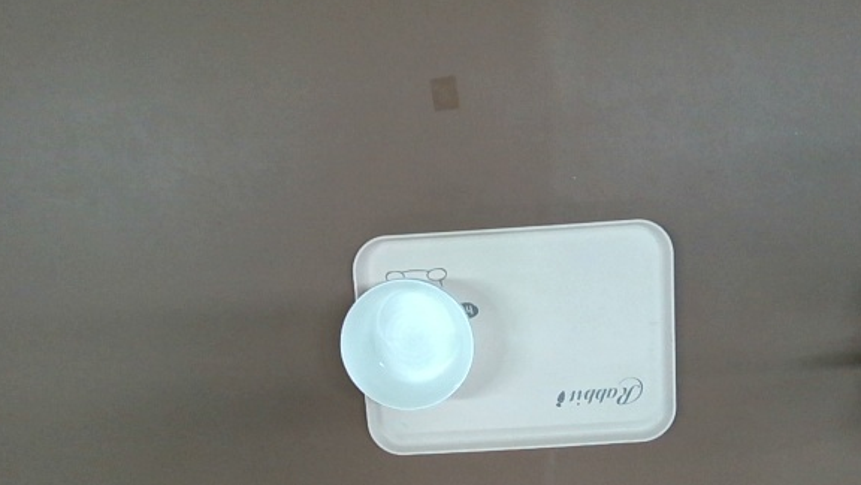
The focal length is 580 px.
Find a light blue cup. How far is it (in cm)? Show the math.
Position in the image: (405, 333)
Opposite edges: (341, 345), (473, 345)
Size in pixels = 473 - 341 = 132 px
Actual size ~ 11.8 cm
Distance from the camera = focal length * actual size / size in pixels = 580 * 11.8 / 132 = 51.8 cm
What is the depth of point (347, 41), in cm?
53.6
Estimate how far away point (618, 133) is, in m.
0.541
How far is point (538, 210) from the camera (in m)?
0.553
